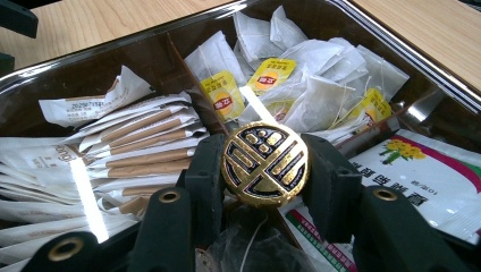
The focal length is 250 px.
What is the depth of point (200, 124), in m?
0.150
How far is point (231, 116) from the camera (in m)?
0.160
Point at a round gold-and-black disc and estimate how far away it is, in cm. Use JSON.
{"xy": [264, 166], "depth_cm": 8.3}
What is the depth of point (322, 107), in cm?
14.9
